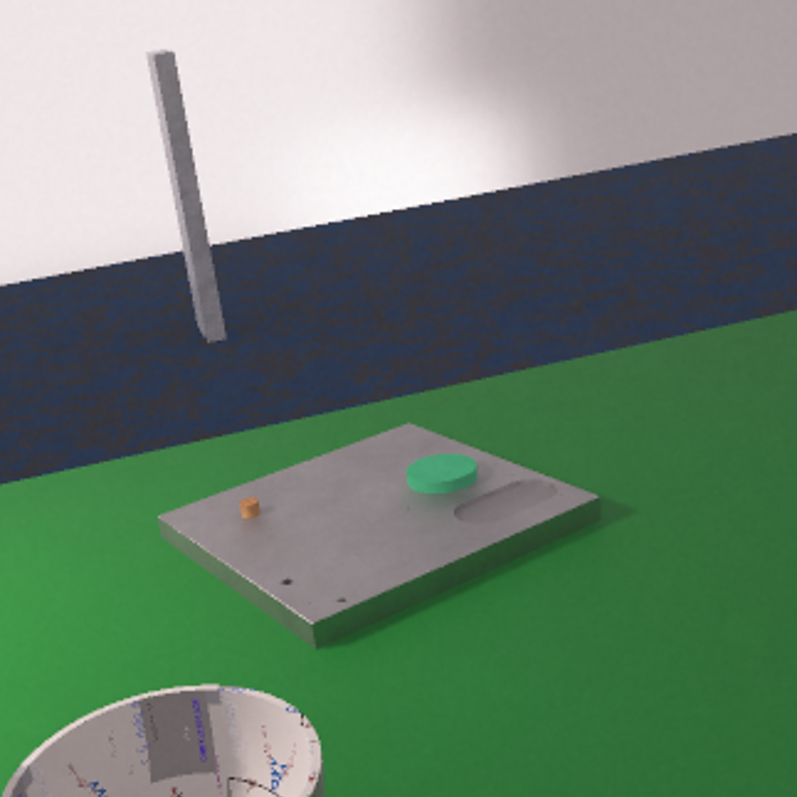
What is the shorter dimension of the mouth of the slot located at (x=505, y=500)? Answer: 3.7 cm
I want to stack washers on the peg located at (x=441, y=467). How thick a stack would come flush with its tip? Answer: 0.8 cm
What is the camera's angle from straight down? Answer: 71°
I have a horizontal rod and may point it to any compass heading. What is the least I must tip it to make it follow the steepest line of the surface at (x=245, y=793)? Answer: 51°
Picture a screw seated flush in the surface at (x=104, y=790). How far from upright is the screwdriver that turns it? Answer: 63°
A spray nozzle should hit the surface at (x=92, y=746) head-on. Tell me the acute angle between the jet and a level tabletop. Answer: 7°
